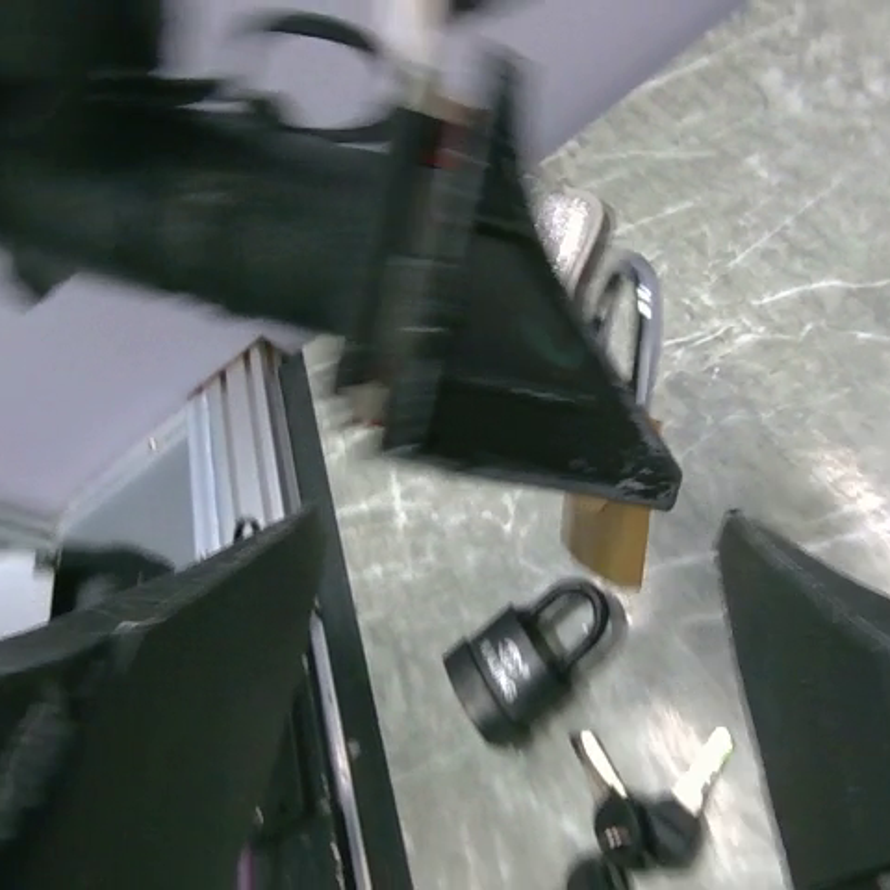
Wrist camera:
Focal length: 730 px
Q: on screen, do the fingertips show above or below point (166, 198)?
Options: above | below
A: below
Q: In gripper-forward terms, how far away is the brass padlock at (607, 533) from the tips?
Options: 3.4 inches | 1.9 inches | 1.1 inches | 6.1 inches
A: 1.9 inches
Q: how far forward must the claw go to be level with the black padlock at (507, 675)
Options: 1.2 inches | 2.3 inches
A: 2.3 inches
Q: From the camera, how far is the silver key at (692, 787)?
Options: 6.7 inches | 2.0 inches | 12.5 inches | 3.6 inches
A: 12.5 inches
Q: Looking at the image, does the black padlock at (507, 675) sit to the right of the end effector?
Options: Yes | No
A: No
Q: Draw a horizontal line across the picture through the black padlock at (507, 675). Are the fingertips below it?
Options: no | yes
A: no
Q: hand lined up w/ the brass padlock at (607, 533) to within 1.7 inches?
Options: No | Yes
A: No
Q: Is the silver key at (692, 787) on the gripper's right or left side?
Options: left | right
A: right
